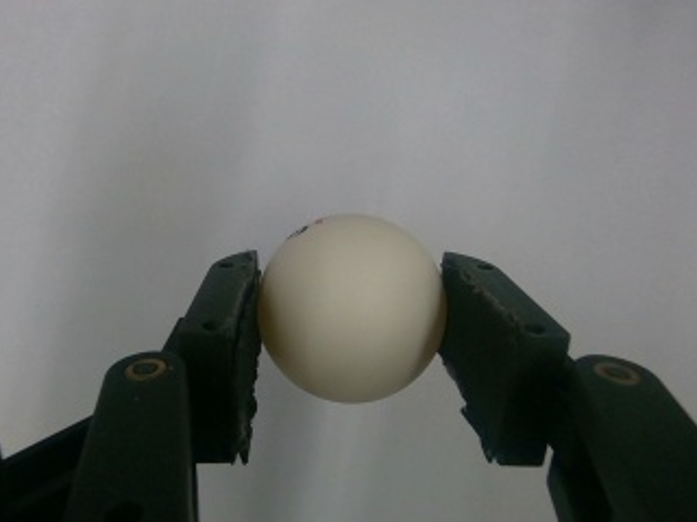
Q: Checking: how far is the spot at pixel (637, 227) from the spot at pixel (264, 109), in cm? Answer in a sentence.
A: The distance of the spot at pixel (637, 227) from the spot at pixel (264, 109) is about 14.4 centimeters.
Q: Checking: how far is the spot at pixel (105, 164) from the spot at pixel (382, 216), in cm? Answer in a sentence.
A: The distance of the spot at pixel (105, 164) from the spot at pixel (382, 216) is about 11.1 centimeters.
Q: Checking: how far is the spot at pixel (610, 85) from the spot at pixel (639, 146), in cm? Answer in a sentence.
A: The distance of the spot at pixel (610, 85) from the spot at pixel (639, 146) is about 2.5 centimeters.
Q: Report the depth value at the spot at pixel (264, 109). Use cm. Answer in a sentence.
A: Measured from the camera, the spot at pixel (264, 109) is 18.2 centimeters away.
Q: Looking at this photo, would you say the spot at pixel (240, 266) is nearer to the camera than the spot at pixel (639, 146)?
A: yep
